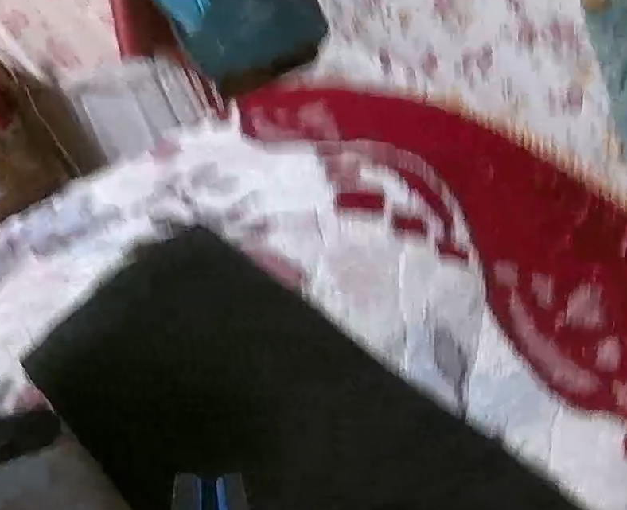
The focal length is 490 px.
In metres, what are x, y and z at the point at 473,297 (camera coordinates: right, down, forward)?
(0.093, 0.020, 0.273)

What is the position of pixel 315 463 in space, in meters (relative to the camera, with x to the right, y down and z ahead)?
(0.003, 0.086, 0.190)

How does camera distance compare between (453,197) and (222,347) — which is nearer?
(222,347)

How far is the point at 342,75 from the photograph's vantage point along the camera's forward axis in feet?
1.836

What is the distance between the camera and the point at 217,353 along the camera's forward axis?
226 millimetres

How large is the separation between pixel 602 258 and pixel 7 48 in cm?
138.0

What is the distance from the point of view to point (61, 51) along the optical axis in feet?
3.453

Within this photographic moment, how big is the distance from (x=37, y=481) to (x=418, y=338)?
0.694 ft

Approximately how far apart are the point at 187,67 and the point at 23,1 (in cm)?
49.1

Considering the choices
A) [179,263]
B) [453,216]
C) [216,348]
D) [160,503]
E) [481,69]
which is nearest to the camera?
[160,503]

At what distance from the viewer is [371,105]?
1.300ft

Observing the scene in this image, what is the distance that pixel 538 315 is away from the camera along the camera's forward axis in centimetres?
26.6

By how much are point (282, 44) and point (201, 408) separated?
0.698 m

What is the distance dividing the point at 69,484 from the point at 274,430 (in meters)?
0.107

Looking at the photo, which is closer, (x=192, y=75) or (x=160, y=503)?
(x=160, y=503)

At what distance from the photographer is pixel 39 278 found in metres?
0.297

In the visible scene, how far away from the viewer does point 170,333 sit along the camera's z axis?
0.764ft

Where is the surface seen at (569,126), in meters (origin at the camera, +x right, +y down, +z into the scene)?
(0.181, -0.096, 0.301)

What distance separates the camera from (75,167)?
1.161 meters

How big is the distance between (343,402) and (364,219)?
0.119 metres

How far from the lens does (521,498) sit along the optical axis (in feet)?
0.547

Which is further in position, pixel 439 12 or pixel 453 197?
pixel 439 12

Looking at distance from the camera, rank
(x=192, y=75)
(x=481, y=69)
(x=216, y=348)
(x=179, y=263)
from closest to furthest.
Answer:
(x=216, y=348), (x=179, y=263), (x=481, y=69), (x=192, y=75)
